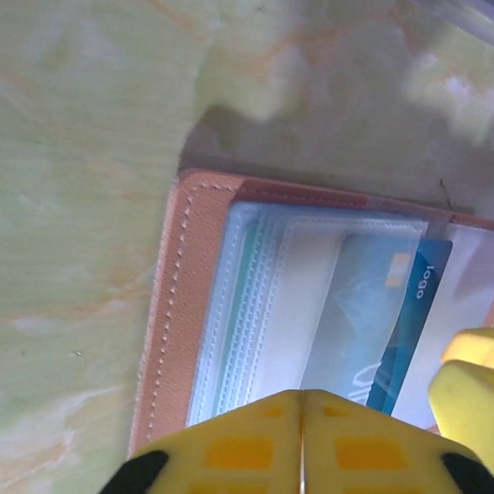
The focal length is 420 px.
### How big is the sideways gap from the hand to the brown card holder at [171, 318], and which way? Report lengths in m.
0.030 to the left

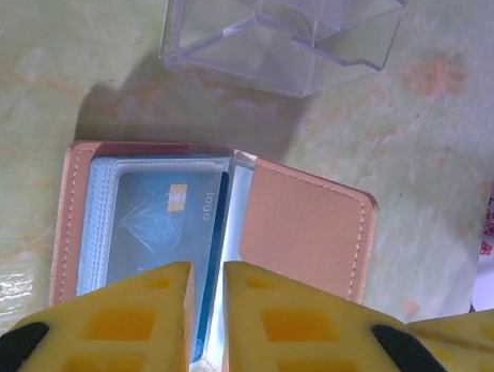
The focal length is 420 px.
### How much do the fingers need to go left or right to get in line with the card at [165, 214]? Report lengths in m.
0.016 to the left

